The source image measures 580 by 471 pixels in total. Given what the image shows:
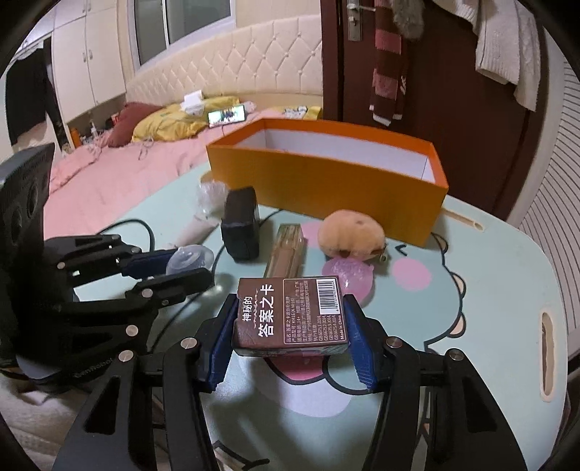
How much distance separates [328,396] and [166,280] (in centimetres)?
11.6

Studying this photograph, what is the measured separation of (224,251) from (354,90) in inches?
28.89

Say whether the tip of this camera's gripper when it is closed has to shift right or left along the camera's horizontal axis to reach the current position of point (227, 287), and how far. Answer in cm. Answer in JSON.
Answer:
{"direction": "left", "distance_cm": 4.7}

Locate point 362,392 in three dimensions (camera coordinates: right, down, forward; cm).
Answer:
(4.4, 8.8, 10.4)

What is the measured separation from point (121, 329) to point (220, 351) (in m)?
0.054

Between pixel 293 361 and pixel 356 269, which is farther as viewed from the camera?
pixel 356 269

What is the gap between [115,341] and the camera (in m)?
0.071

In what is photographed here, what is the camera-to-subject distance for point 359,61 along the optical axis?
0.527 m

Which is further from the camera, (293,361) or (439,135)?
(439,135)

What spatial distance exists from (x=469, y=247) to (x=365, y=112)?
657mm

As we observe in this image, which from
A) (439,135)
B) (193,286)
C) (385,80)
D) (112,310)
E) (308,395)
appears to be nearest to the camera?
(112,310)

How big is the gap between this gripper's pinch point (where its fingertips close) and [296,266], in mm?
40

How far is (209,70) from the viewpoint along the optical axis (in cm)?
81.4

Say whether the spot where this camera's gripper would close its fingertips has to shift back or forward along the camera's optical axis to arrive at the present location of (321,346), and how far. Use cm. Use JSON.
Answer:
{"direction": "back", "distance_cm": 3.7}

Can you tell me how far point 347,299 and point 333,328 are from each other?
1.6 cm

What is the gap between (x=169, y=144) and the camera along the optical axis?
738mm

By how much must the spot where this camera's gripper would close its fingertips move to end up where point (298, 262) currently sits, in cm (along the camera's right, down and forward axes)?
(0.7, -2.2, 4.0)

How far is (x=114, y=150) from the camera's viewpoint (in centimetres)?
93.8

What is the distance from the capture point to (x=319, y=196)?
0.198 meters

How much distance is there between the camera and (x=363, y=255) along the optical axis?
0.154 metres

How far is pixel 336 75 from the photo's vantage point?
59.3cm

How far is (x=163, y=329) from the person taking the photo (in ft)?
0.451

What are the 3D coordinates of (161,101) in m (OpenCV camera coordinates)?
(-0.871, -0.967, 1.124)

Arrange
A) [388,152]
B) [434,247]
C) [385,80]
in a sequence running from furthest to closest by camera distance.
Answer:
[385,80]
[388,152]
[434,247]

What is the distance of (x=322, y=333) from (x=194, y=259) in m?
0.096

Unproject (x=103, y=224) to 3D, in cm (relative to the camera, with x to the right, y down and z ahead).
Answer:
(-42.2, -4.2, 38.3)

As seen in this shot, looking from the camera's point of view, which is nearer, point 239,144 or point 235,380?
point 235,380
